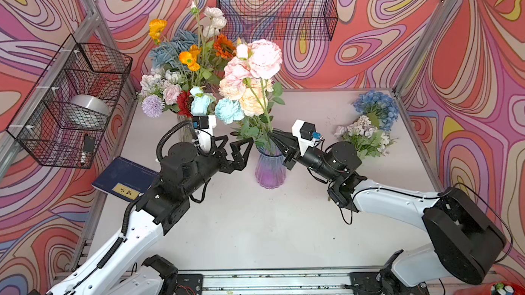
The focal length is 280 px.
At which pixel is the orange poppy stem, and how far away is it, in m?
(188, 57), 0.723 m
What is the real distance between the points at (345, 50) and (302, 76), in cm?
21.2
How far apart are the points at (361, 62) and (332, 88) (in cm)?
17.3
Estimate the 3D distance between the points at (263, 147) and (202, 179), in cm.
26.3
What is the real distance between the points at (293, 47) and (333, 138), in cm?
39.9
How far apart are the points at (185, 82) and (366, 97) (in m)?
0.71
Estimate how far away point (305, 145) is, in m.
0.69
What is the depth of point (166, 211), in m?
0.53
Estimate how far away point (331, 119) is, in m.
1.15
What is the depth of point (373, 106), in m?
1.10
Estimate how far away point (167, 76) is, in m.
0.83
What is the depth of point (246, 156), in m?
0.67
